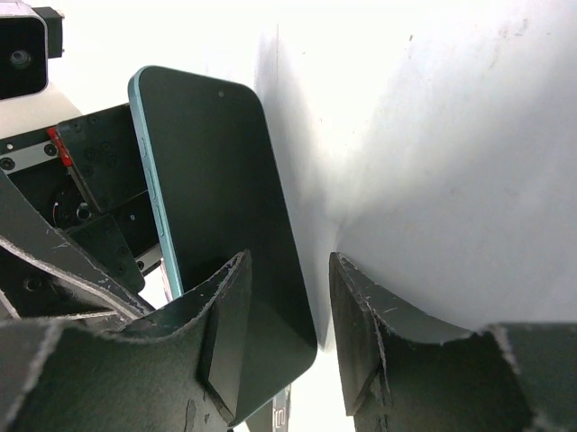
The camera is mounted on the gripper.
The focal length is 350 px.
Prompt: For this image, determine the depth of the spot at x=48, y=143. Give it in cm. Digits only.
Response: 17.1

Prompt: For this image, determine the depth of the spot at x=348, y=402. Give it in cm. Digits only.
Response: 10.2

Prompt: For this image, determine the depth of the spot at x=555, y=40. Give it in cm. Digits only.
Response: 6.8

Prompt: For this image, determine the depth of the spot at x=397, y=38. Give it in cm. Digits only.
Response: 10.2

